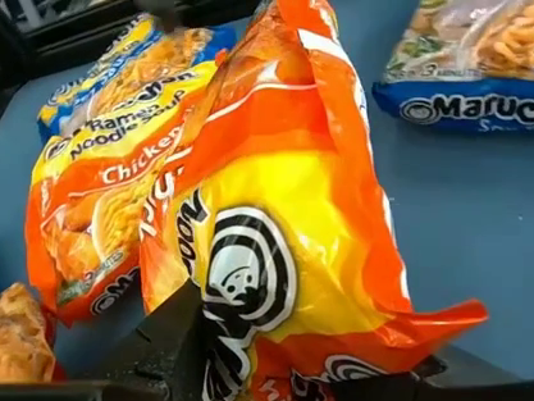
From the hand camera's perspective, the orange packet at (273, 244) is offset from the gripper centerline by 2.8 cm up.
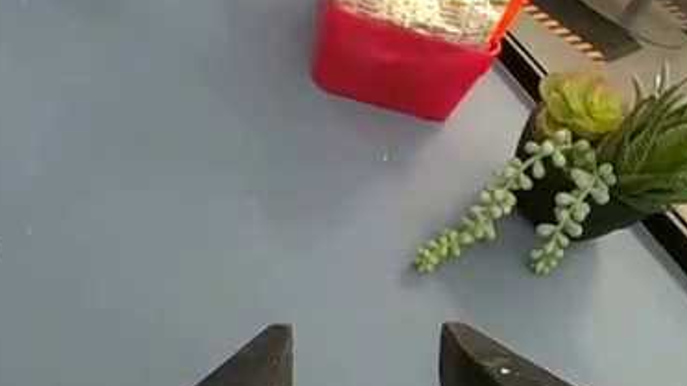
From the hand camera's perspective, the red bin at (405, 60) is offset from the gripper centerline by 3.4 cm up.
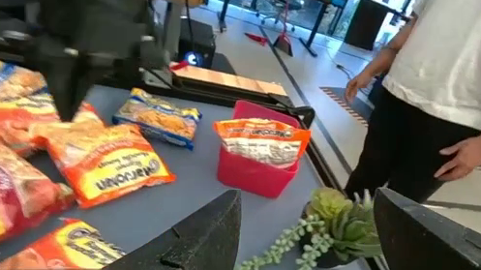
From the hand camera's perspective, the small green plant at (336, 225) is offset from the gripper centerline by 16.8 cm down.
